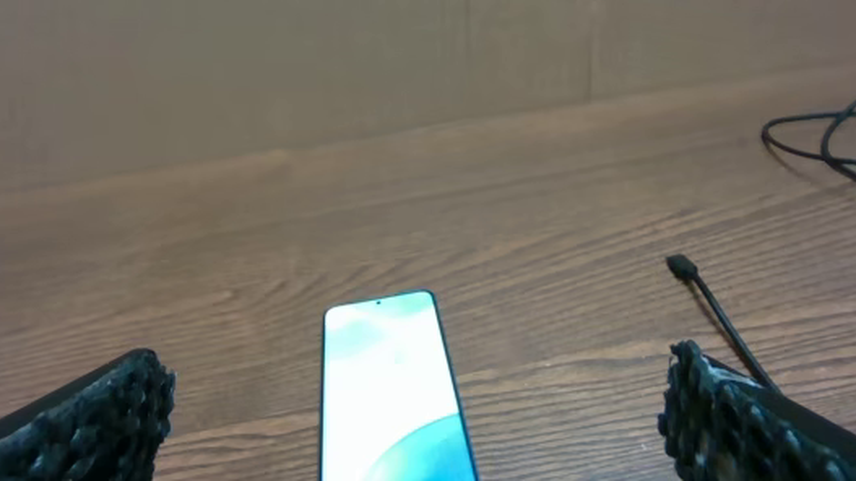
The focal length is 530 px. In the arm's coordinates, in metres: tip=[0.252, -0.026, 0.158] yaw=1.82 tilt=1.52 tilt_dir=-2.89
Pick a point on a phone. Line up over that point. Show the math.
Phone: pixel (393, 431)
Where the gripper would land: below the image
Error right in the image ≈ -0.027 m
Error up in the image ≈ 0.107 m
Image right, in the arm's axes = (cos(yaw), sin(yaw)) = (cos(1.82), sin(1.82)) = (-0.247, 0.969)
Image up, in the arm's axes = (-sin(yaw), cos(yaw)) = (-0.969, -0.247)
Move = error right × image right + error up × image up = -0.027 × (-0.247, 0.969) + 0.107 × (-0.969, -0.247) = (-0.097, -0.053) m
Goal = tip + move = (0.252, -0.026) + (-0.097, -0.053) = (0.155, -0.079) m
Distance to move = √((-0.097)² + (-0.053)²) = 0.111 m
Lined up already (within 0.02 m)? 0.111 ≥ 0.02, so no
